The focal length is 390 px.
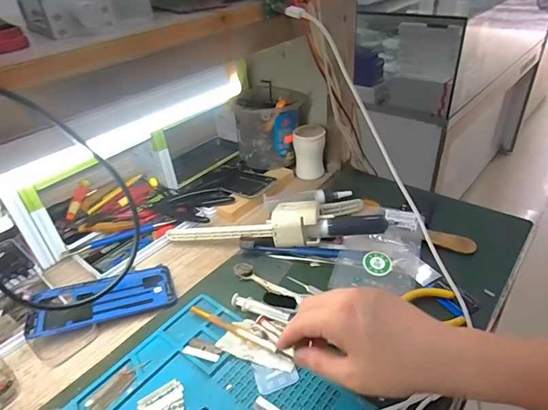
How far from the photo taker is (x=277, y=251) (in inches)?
20.26

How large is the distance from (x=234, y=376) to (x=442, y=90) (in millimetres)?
1031

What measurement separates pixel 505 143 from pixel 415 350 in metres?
2.292

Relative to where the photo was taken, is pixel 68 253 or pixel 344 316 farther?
pixel 68 253

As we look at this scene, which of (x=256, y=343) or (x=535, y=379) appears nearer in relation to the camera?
(x=535, y=379)

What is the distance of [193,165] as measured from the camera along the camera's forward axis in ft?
2.697

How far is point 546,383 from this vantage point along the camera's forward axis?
0.262 m

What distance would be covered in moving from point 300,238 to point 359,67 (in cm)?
97.6

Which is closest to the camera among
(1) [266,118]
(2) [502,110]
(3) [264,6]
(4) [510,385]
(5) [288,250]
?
(4) [510,385]

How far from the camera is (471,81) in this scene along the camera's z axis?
1171 mm

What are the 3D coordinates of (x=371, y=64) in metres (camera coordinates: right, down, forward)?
(0.323, -0.468, 1.279)

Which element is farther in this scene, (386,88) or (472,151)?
(472,151)

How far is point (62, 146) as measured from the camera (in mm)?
276

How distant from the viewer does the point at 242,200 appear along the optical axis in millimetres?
606

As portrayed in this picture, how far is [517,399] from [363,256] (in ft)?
0.823

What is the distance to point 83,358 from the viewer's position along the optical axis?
1.369 feet

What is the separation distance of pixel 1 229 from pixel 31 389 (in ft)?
0.659

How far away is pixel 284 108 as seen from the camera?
63.0 centimetres

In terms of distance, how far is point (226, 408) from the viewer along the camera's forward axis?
0.355 m

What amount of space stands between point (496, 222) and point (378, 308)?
1.080 ft

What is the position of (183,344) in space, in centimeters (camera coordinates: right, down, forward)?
(-9.7, 14.9, 41.1)

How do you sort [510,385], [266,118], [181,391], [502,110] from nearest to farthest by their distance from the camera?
1. [510,385]
2. [181,391]
3. [266,118]
4. [502,110]

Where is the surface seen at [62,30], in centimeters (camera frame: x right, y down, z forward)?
(-17.6, -14.6, 32.2)
